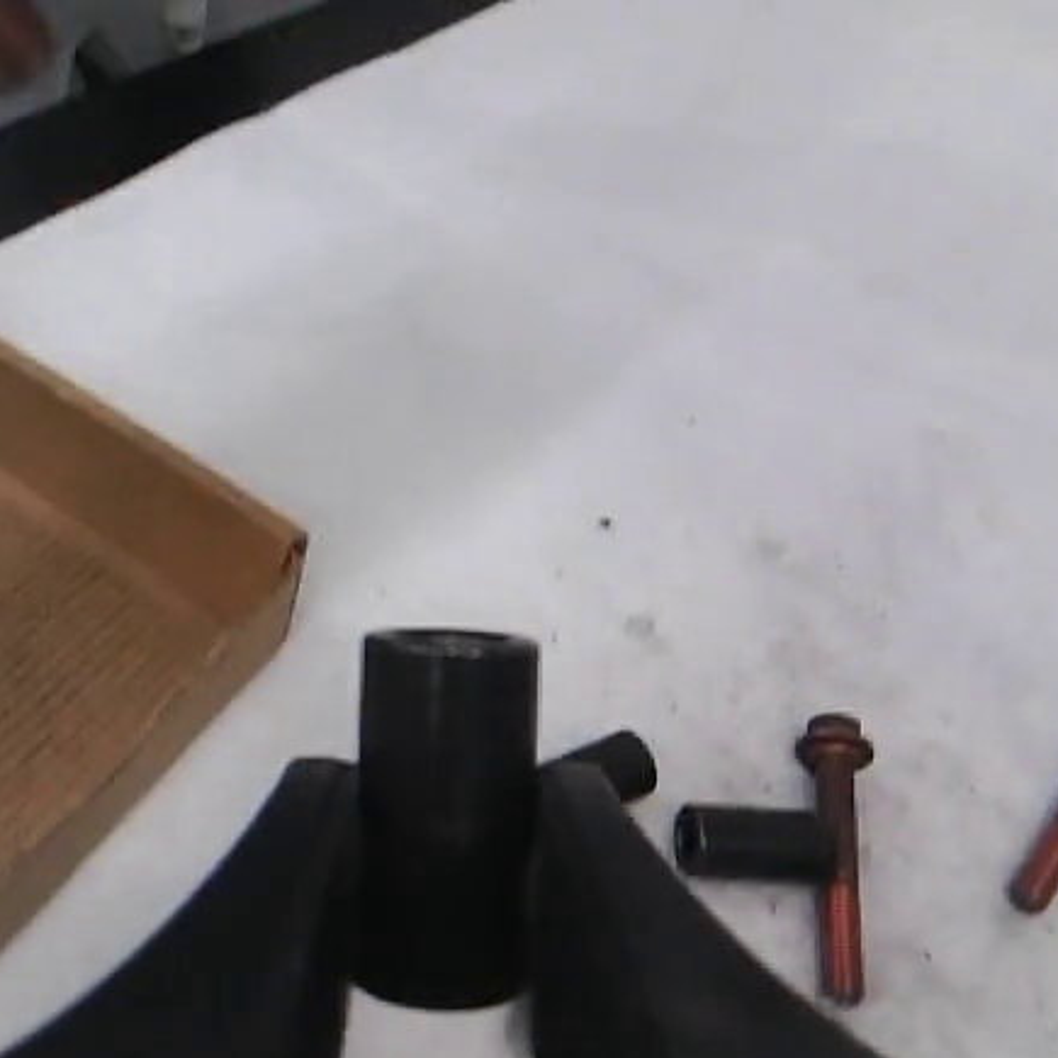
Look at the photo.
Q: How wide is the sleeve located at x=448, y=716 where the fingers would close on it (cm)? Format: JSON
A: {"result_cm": 1.5}
